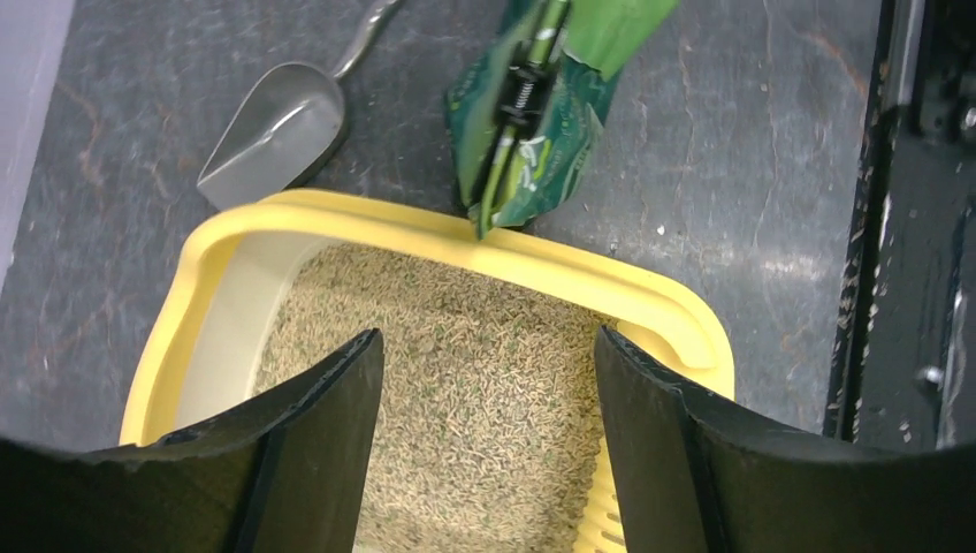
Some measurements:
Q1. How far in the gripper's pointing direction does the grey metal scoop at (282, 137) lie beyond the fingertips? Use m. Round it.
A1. 0.28 meters or so.

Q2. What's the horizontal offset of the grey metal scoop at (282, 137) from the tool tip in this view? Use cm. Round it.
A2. Around 18 centimeters to the left.

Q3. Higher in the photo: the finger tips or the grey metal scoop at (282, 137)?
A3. In the photo, the grey metal scoop at (282, 137) appears higher than the finger tips.

